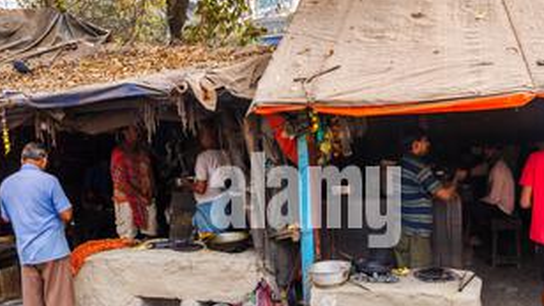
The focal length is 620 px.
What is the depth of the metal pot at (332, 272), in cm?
511.3
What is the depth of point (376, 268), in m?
5.293
